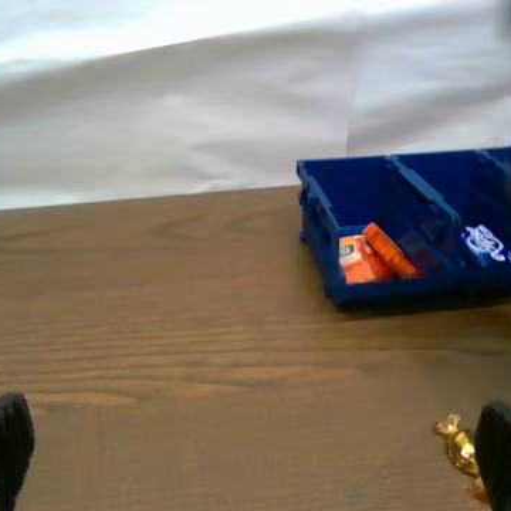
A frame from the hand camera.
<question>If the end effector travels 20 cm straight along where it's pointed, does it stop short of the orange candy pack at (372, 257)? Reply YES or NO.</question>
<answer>YES</answer>
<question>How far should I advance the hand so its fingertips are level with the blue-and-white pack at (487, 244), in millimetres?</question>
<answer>322 mm from the fingertips.</answer>
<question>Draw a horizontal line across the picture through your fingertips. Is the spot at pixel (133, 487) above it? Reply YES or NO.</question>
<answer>NO.</answer>
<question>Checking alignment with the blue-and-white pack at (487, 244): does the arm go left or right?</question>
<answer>Right, judging by the image.</answer>
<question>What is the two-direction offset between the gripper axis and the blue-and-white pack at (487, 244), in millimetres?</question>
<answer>You'd move 202 mm right and 103 mm down.</answer>
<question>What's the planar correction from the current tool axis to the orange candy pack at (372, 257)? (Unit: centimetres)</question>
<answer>Move the gripper 9.4 cm right and 10.8 cm down.</answer>
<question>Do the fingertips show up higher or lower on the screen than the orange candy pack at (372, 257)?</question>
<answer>The fingertips are lower in the image.</answer>
